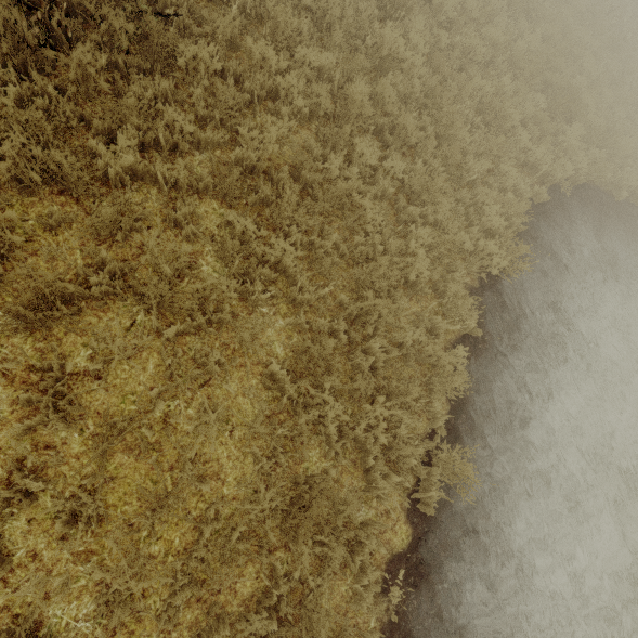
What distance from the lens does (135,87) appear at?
4.11 m

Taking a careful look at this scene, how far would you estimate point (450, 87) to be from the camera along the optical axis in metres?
7.27

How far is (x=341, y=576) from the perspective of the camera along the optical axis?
386 centimetres

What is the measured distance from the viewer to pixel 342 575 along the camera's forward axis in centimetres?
354

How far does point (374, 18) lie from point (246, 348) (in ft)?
21.8

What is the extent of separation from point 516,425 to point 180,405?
5.38 m

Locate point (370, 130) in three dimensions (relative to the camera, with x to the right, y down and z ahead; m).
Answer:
(0.90, -3.24, 5.96)

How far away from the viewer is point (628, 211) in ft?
34.4

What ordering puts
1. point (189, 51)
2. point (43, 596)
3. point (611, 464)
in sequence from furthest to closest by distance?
1. point (611, 464)
2. point (189, 51)
3. point (43, 596)

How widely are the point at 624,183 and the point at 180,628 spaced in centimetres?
1405

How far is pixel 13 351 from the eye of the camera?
3.23 meters

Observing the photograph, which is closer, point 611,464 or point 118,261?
point 118,261

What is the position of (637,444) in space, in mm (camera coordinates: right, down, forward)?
(6979, 2751, 7422)

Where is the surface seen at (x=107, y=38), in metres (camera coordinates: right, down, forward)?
(-2.51, -3.35, 4.21)

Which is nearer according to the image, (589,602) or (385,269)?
(385,269)

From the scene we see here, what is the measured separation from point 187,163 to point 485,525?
6472mm

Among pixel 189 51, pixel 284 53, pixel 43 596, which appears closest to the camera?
pixel 43 596

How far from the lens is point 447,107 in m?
6.65

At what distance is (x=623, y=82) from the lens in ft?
39.9

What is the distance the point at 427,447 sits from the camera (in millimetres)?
4776

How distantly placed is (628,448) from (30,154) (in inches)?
432

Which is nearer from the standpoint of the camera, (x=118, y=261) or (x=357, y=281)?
(x=118, y=261)

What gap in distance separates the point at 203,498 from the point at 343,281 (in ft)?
10.5
